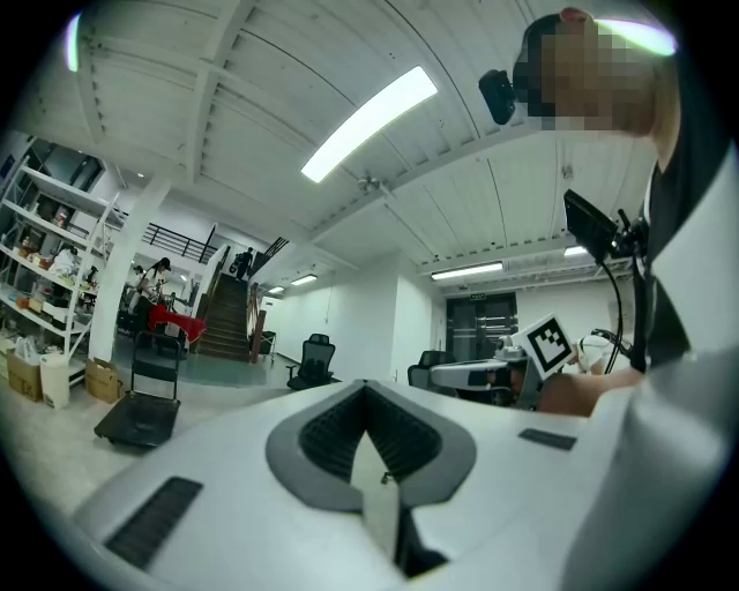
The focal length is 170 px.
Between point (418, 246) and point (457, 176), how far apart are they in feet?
4.872

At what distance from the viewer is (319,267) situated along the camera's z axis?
4348mm

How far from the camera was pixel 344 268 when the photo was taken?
416.5 centimetres

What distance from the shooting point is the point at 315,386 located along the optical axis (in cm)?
212.8

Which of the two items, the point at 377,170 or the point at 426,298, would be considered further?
the point at 426,298

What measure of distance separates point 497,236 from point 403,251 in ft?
5.281

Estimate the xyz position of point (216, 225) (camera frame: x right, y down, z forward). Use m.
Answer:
(-7.357, -3.555, 6.664)

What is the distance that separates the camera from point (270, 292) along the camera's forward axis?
592.6 cm

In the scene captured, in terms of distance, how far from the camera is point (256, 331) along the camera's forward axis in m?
3.728

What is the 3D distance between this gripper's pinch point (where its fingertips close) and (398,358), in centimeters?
289.8

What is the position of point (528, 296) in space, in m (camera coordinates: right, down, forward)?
(4.023, -0.045, 3.441)

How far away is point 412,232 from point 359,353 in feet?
7.456

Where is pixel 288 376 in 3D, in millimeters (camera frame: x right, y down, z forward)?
(-1541, 1558, 3102)

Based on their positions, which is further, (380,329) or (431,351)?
(380,329)

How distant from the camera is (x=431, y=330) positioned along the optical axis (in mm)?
4093

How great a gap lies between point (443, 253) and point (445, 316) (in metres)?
2.350

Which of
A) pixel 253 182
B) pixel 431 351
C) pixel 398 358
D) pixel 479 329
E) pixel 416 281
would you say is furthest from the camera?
pixel 479 329

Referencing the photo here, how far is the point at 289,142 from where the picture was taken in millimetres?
1313

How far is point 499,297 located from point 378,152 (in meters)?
4.474

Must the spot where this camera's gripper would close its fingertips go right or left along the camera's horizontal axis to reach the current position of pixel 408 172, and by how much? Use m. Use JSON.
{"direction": "right", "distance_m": 0.421}

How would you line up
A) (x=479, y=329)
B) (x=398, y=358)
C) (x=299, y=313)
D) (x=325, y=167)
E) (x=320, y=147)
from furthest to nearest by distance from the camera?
(x=299, y=313), (x=479, y=329), (x=398, y=358), (x=325, y=167), (x=320, y=147)

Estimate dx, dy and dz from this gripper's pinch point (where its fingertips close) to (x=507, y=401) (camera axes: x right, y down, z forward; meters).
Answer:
(0.176, 0.082, 0.062)

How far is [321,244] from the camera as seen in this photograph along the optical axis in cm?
303.5

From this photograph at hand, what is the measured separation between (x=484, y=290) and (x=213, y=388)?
5.652m

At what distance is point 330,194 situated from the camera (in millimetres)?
2025

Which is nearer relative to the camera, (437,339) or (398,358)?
(398,358)

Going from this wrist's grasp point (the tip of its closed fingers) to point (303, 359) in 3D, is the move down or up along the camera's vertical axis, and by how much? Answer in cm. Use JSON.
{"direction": "down", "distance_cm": 90.4}
